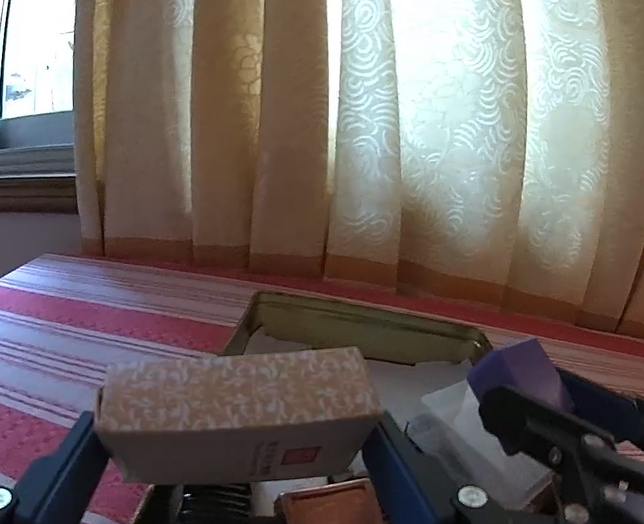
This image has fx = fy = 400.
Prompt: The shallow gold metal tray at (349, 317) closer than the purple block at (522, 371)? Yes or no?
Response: no

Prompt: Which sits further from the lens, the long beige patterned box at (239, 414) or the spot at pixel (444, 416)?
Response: the spot at pixel (444, 416)

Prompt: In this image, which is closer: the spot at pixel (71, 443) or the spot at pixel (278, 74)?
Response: the spot at pixel (71, 443)

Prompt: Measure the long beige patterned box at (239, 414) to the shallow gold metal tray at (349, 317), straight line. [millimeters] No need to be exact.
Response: 235 millimeters

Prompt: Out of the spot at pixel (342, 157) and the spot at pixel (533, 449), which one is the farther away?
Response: the spot at pixel (342, 157)

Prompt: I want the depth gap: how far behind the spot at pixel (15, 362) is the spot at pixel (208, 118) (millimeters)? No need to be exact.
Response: 187 millimeters

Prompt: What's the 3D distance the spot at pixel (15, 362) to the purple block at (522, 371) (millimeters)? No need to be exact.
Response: 331 millimeters

